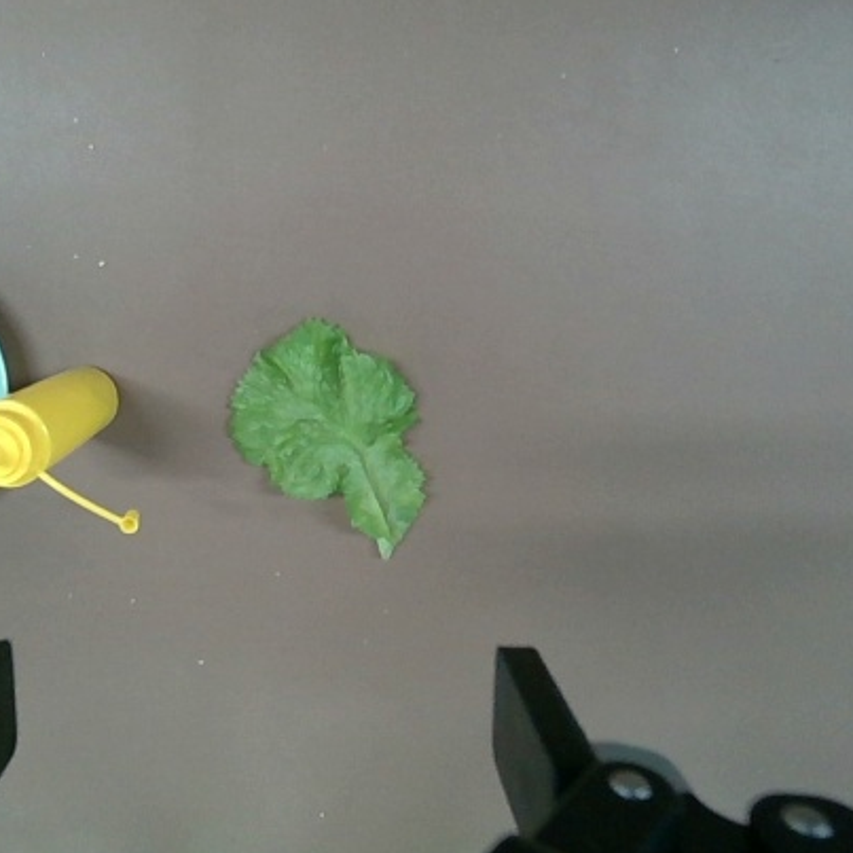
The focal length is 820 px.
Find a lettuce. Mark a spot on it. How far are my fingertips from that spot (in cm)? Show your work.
Where the fingertips would meet: at (262, 665), depth: about 16.4 cm
Lettuce: at (329, 426), depth: about 55.3 cm
Ahead = object depth - fingertip depth = 55.3 - 16.4 = 38.9 cm
Right of the fingertips: about 1.9 cm
Down from the fingertips: about -2.0 cm
Total distance = sqrt(ahead^2 + right^2 + down^2) = sqrt(38.9^2 + 1.9^2 + (-2.0)^2) = 39.0 cm
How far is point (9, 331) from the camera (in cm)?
56.3
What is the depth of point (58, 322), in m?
0.56
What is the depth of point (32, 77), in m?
0.54
